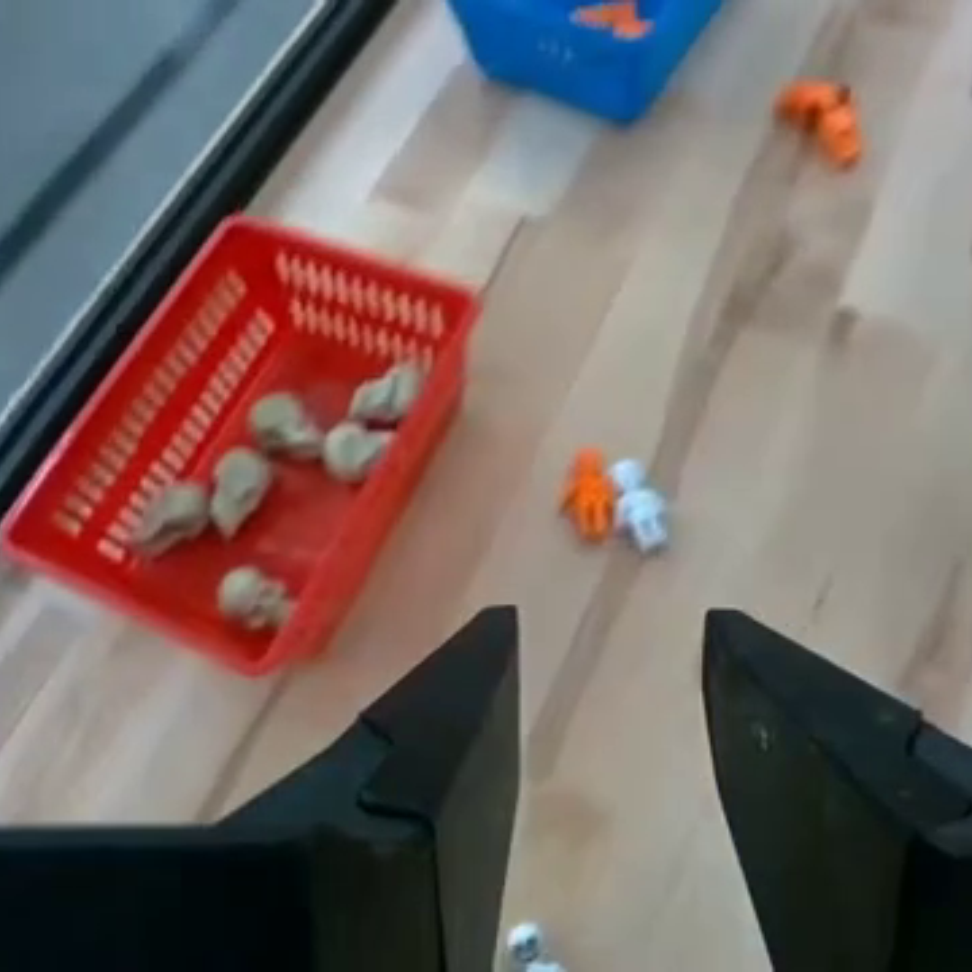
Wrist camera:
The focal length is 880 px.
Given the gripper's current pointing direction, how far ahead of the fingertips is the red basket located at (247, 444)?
Approximately 9.7 inches.
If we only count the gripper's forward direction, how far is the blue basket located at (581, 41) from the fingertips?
Approximately 12.7 inches.
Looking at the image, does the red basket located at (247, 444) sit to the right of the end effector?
No.
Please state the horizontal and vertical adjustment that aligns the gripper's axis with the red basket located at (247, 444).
5.1 inches left / 1.9 inches down.
